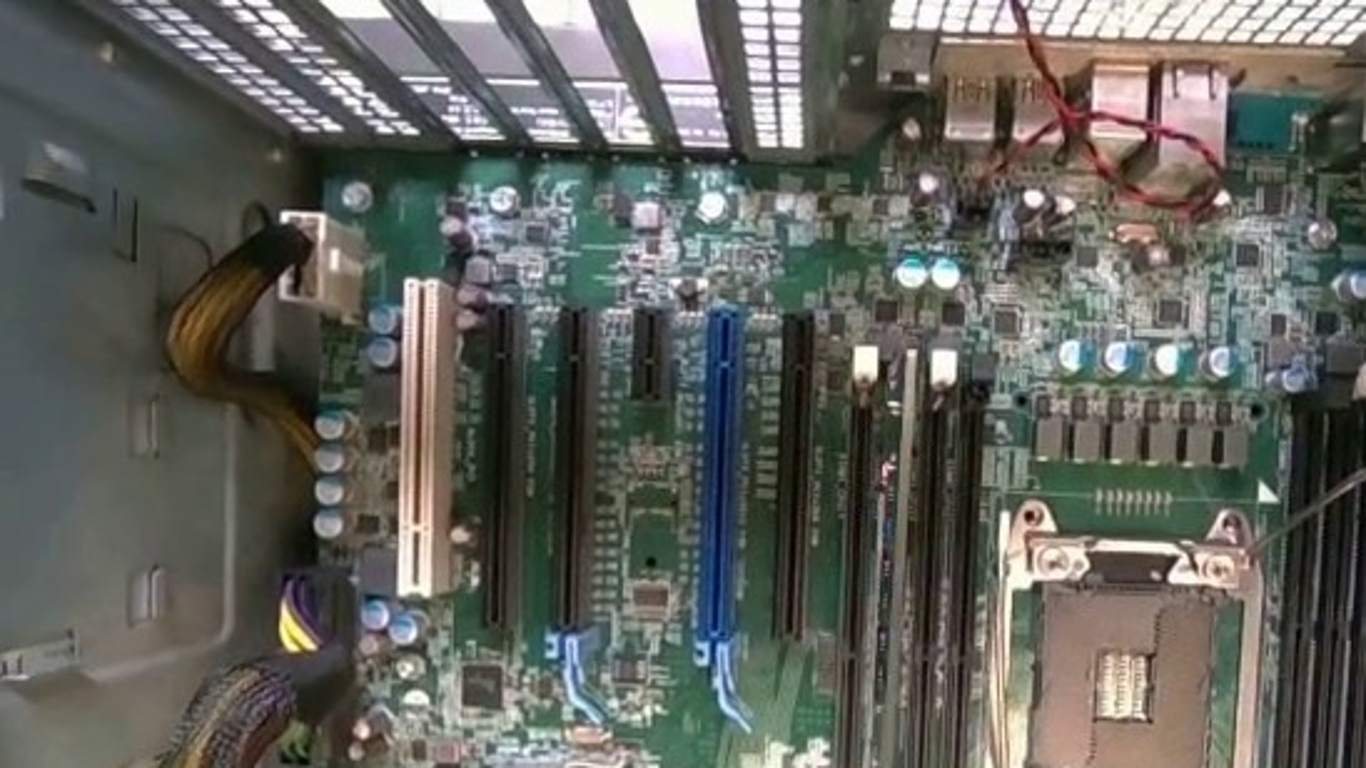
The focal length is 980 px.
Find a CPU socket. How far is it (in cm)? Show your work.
Position in the image: (1122, 674)
Edges: (995, 668), (1256, 681)
Size in the image = sqrt((1256 - 995)^2 + (681 - 668)^2) = 261 px
Physical size ≈ 7.5 cm
Distance from the camera = focal length * physical size / size in the image = 980 * 7.5 / 261 = 28.2 cm
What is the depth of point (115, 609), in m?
0.21
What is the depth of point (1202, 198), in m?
0.27
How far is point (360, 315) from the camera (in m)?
0.28
